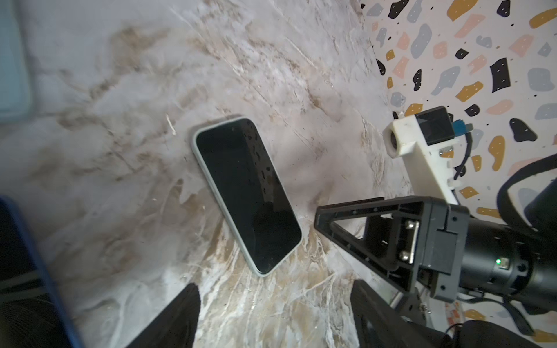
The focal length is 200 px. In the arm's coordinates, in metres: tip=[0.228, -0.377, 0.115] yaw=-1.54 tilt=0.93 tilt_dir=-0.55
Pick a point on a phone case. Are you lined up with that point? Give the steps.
Phone case: pixel (213, 126)
Going straight down, the gripper lands at: (207, 267)
Gap right in the image ≈ -0.007 m (as if seen from straight overhead; perspective puts the point's pixel right of the landing spot)
Gap up in the image ≈ 0.124 m
Image right, in the arm's axes = (cos(yaw), sin(yaw)) = (cos(-1.54), sin(-1.54)) = (0.031, -1.000)
Image up, in the arm's axes = (-sin(yaw), cos(yaw)) = (1.000, 0.031)
Move = gap right * image right + gap up * image up = -0.007 * (0.031, -1.000) + 0.124 * (1.000, 0.031) = (0.124, 0.011) m
Target = tip + move = (0.228, -0.377) + (0.124, 0.011) = (0.352, -0.366) m
Length of the move = sqrt(0.124^2 + 0.011^2) = 0.124 m
Lined up (within 0.02 m)? 0.124 >= 0.02, so no
